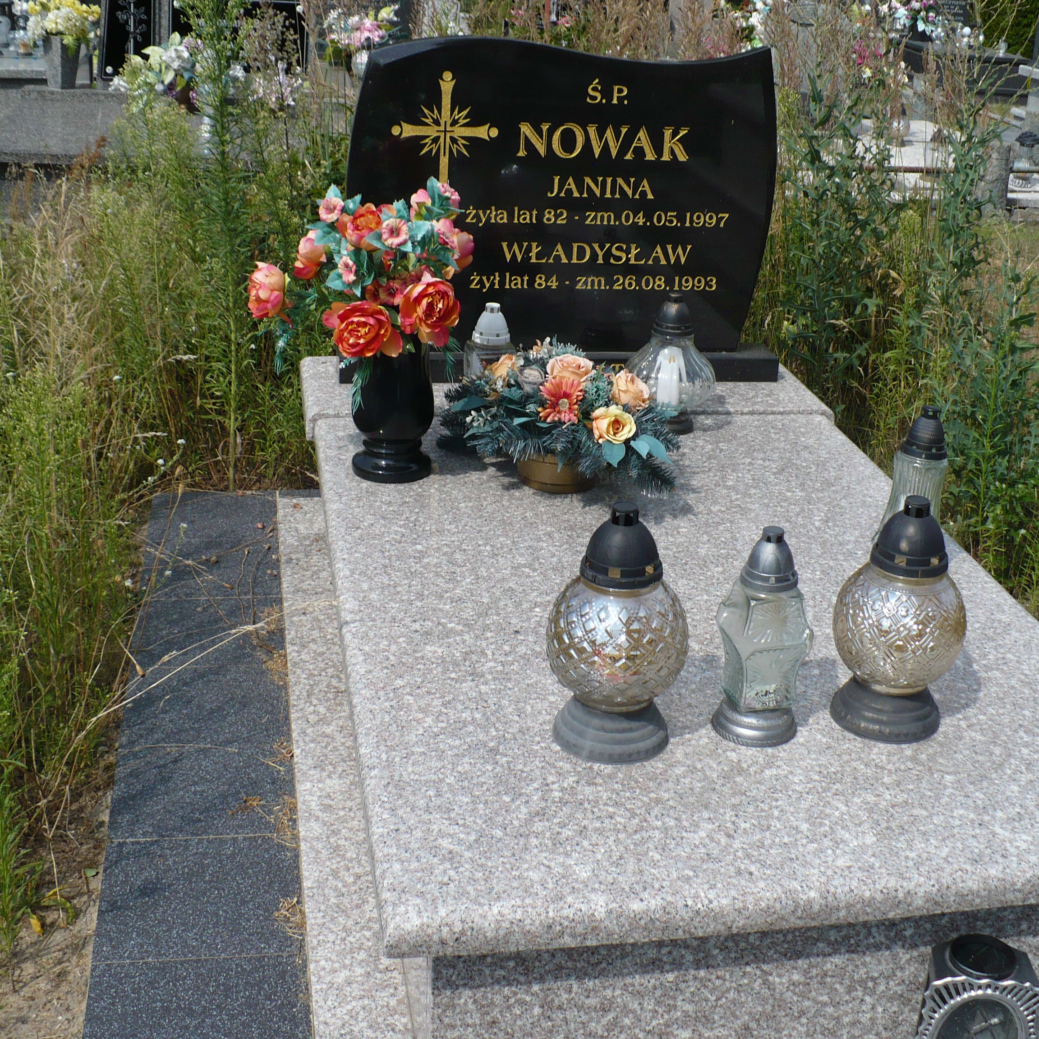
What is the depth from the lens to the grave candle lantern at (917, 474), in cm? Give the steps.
Opposite edges: (937, 407), (879, 529)
True size across the line of sight ≈ 23.1 cm
Size in the image = √((937 - 879)² + (529 - 407)²) = 135 px
Focal length ≈ 1480 px
Depth = focal length · true size / size in the image = 1480 · 23.1 / 135 = 253.2 cm
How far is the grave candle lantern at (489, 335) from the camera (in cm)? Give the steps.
Opposite edges: (499, 305), (464, 376)
True size across the line of sight ≈ 16.8 cm
Size in the image = √((499 - 464)² + (376 - 305)²) = 79 px
Depth = focal length · true size / size in the image = 1480 · 16.8 / 79 = 314.7 cm
